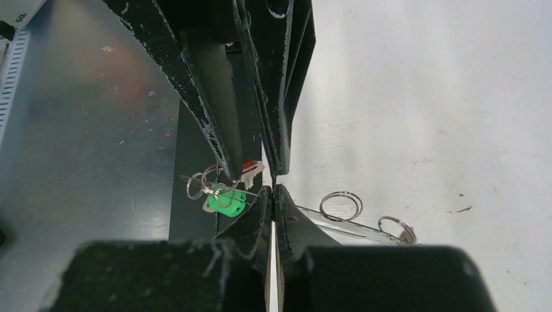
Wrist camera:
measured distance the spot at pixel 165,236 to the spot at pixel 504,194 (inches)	16.2
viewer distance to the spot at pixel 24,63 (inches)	20.7
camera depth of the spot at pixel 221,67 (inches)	5.5
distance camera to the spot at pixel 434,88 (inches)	14.0
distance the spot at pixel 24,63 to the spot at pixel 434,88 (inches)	27.8
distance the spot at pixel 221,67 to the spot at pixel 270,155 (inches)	2.0
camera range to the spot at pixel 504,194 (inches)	12.1
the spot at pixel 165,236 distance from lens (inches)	14.6
